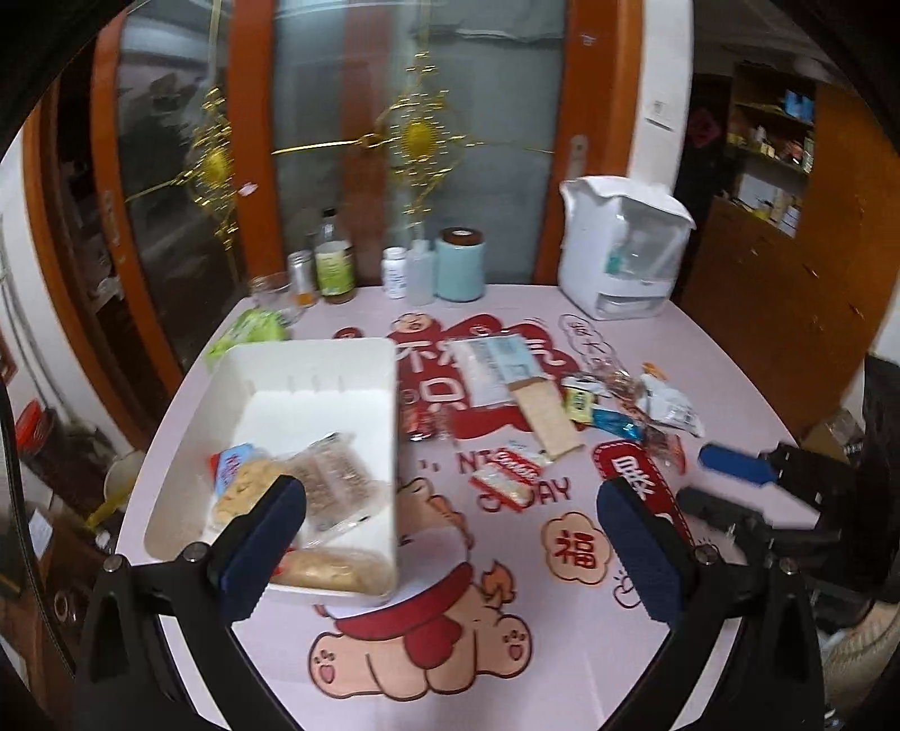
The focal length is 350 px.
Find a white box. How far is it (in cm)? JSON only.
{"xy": [279, 397], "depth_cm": 46.7}
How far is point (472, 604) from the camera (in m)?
0.28
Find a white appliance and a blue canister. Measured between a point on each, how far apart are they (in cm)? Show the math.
White appliance: pixel (626, 229), depth ≈ 57.3 cm
Blue canister: pixel (460, 247), depth ≈ 62.2 cm
Gap across the image ≈ 33.2 cm
Depth gap = 62.2 - 57.3 = 4.9 cm
Total distance = sqrt(gap across the image^2 + depth gap^2) = sqrt(33.2^2 + 4.9^2) = 33.6 cm
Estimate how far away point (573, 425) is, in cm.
43.6
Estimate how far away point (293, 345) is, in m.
0.43
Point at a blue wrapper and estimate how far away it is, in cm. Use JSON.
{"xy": [613, 422], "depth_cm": 44.7}
